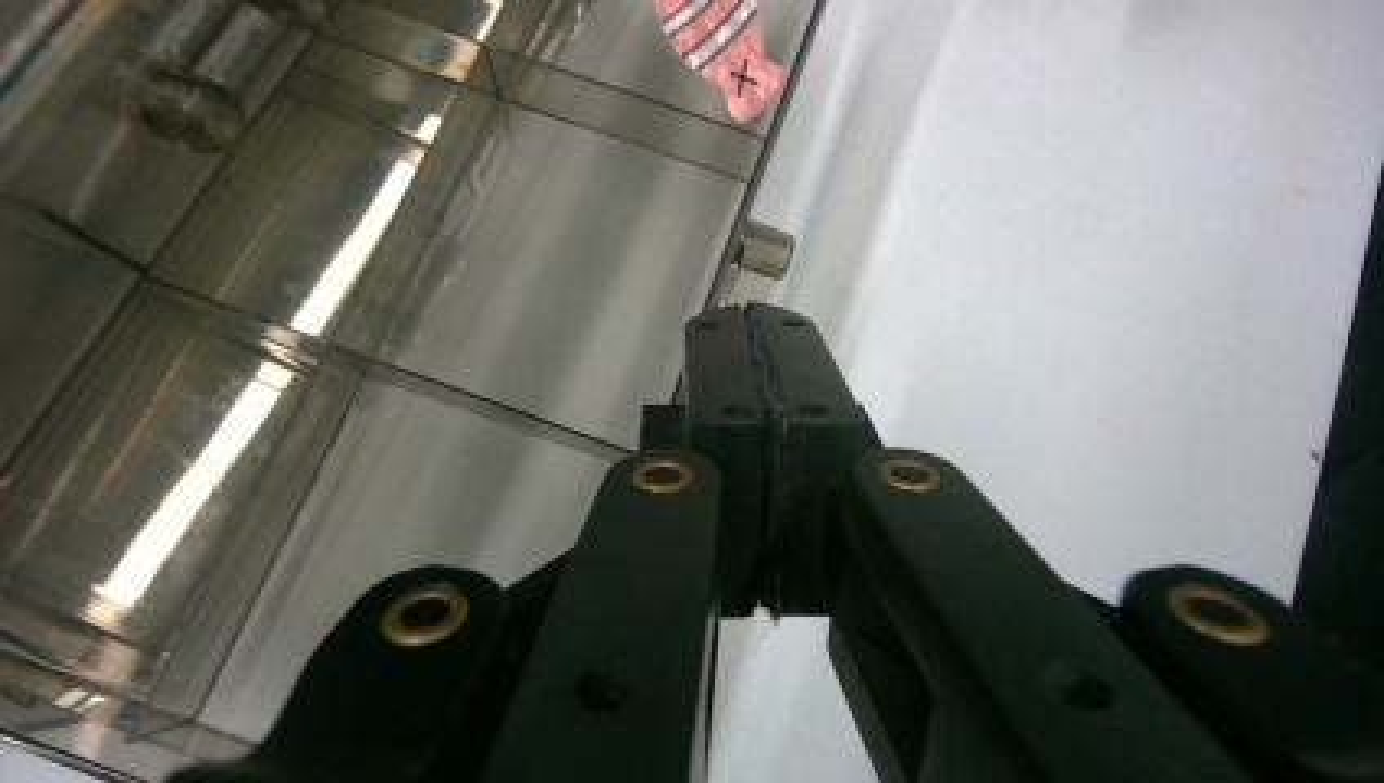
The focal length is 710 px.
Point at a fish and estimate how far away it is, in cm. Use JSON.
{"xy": [713, 30], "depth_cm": 16.5}
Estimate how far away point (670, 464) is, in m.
0.08
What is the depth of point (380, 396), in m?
0.18
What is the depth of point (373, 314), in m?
0.18
